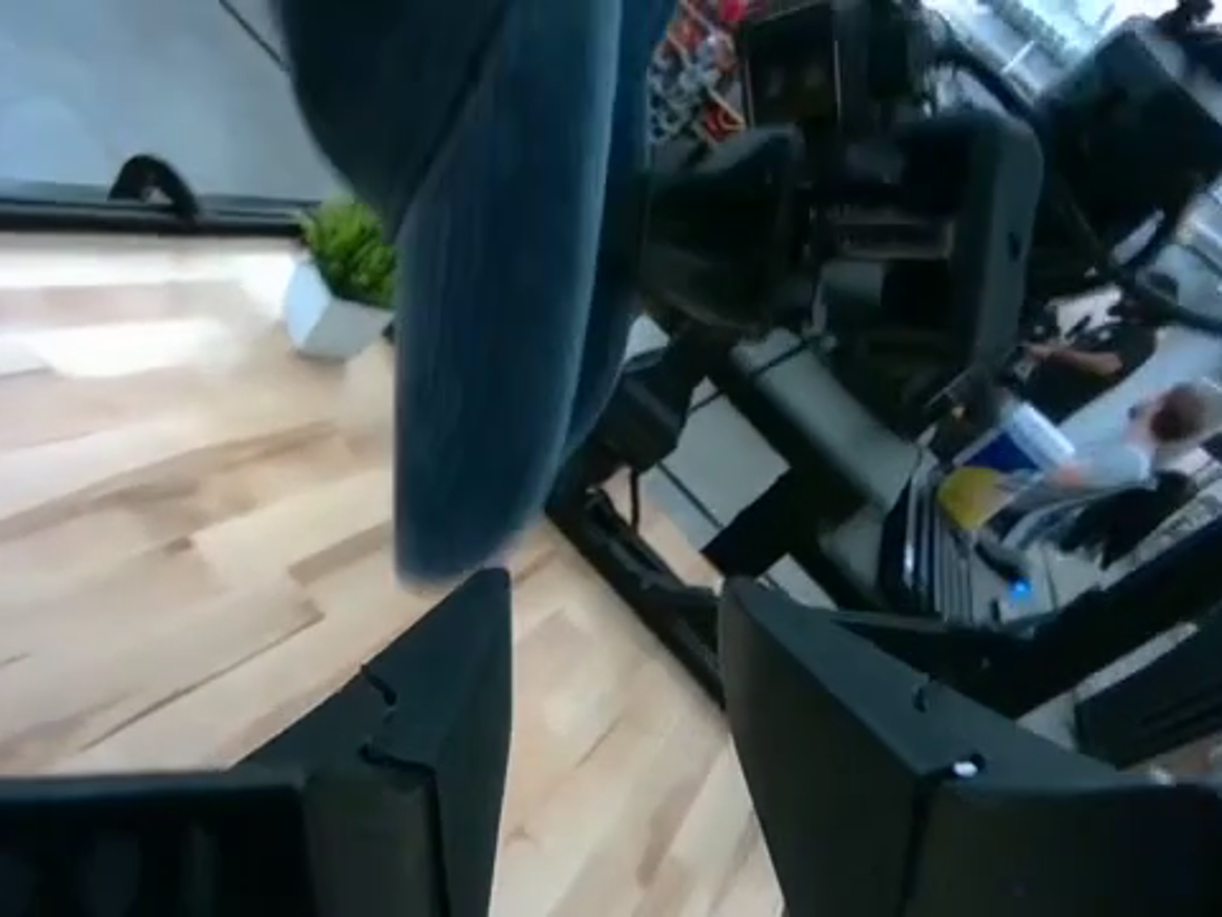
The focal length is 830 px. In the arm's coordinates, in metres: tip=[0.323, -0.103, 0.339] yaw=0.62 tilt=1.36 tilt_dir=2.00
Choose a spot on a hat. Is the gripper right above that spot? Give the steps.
Hat: pixel (474, 100)
Spot straight below the gripper: below the picture
Gap right in the picture ≈ -0.051 m
Gap up in the picture ≈ 0.058 m
Picture right, in the arm's axes = (cos(yaw), sin(yaw)) = (cos(0.62), sin(0.62)) = (0.814, 0.581)
Picture up, in the arm's axes = (-sin(yaw), cos(yaw)) = (-0.581, 0.814)
Move = gap right · picture right + gap up · picture up = -0.051 · (0.814, 0.581) + 0.058 · (-0.581, 0.814) = (-0.075, 0.018) m
Target = tip + move = (0.323, -0.103) + (-0.075, 0.018) = (0.248, -0.085) m
Length of the move = √((-0.075)² + 0.018²) = 0.077 m
Lined up (within 0.02 m)? 0.077 ≥ 0.02, so no
